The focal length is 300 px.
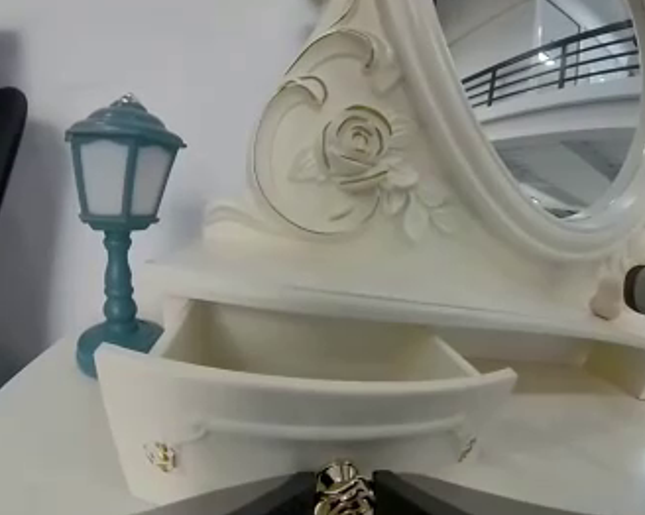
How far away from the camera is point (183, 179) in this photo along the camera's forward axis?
10.26 inches

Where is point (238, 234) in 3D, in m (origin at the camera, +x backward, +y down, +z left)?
(-0.257, -0.021, 0.072)

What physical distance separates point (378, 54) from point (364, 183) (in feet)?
0.381

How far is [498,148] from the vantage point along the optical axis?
29.5 centimetres

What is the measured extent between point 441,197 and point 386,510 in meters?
0.268

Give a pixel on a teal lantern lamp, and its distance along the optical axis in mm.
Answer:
[120, 173], 163 mm

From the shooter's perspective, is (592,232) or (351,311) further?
(592,232)

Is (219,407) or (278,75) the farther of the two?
(278,75)

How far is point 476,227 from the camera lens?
29.1 centimetres

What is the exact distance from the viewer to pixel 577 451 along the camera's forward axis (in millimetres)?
160

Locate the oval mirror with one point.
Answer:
(557,36)

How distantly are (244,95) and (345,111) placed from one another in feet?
0.279

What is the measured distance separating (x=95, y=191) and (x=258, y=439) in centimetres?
17.3

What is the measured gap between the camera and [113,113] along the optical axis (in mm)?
160

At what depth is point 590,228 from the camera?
310 mm

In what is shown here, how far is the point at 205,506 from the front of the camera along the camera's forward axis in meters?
0.061

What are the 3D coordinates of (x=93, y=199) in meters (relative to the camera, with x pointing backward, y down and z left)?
(-0.163, -0.041, 0.140)

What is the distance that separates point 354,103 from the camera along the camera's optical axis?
25.2 centimetres

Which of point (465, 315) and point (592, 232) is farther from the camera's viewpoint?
point (592, 232)
